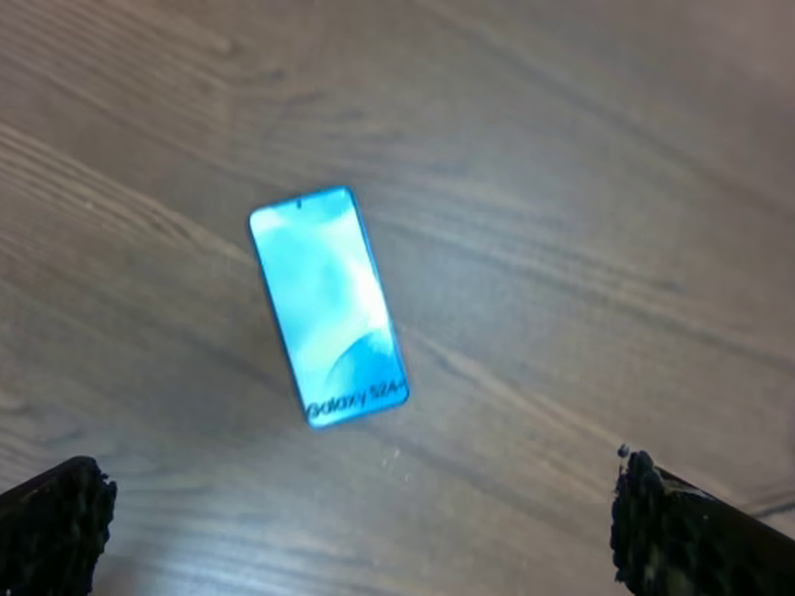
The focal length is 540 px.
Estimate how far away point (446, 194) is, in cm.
38.8
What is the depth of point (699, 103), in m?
0.404
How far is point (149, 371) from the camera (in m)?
0.372
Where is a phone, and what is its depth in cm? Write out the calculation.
Location: (307, 230)
Edge pixels: (297, 197), (361, 414)
Span in pixels = √((361 − 297)² + (414 − 197)²) = 226 px
Actual span ≈ 15.7 cm
Distance = focal length × actual span / span in pixels = 540 × 15.7 / 226 = 37.5 cm
